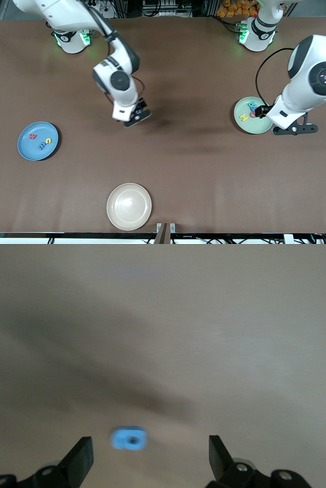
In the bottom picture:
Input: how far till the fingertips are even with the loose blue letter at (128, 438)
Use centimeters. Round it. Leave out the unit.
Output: 4
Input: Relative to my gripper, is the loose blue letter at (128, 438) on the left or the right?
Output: left
